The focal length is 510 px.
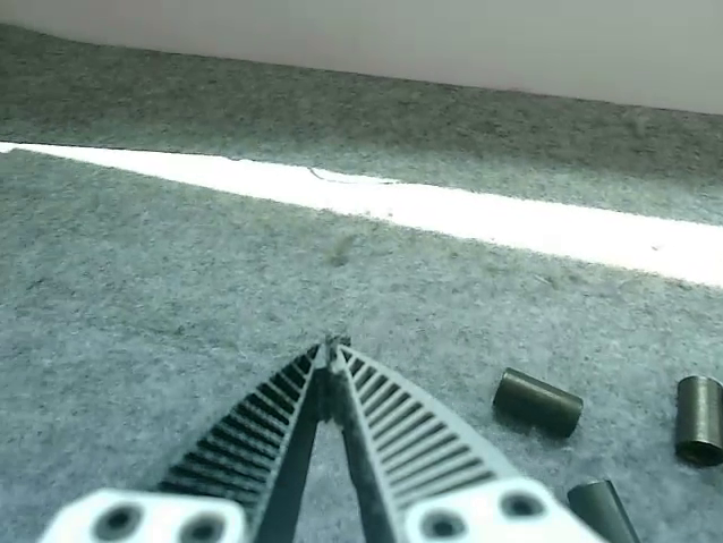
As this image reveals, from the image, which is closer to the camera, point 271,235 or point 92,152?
point 271,235

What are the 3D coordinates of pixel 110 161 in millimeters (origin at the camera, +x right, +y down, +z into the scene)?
(-171, -75, 350)

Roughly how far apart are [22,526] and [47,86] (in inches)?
14.13

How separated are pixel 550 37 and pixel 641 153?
11.5 centimetres

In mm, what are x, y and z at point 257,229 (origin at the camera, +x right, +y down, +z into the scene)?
(-62, -25, 306)

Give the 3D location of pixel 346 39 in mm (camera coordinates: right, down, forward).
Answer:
(-13, -195, 429)

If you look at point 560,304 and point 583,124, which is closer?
point 560,304

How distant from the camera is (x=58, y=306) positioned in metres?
0.263

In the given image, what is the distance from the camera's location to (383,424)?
99mm

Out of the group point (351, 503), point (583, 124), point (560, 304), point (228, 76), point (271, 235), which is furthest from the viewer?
point (228, 76)

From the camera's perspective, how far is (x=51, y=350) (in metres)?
0.245

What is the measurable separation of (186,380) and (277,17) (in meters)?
0.325

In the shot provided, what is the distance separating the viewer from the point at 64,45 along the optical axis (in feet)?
1.538

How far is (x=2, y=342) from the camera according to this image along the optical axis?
247mm

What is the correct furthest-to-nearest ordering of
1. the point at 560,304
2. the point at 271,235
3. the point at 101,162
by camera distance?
the point at 101,162 → the point at 271,235 → the point at 560,304

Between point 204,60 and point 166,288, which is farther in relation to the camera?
point 204,60

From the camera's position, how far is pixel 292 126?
0.384m

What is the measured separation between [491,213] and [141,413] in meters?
0.226

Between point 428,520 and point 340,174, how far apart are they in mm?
292

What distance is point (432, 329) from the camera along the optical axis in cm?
25.8

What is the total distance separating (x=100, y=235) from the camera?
300mm

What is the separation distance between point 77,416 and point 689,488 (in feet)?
0.847

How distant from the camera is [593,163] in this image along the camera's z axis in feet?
1.184
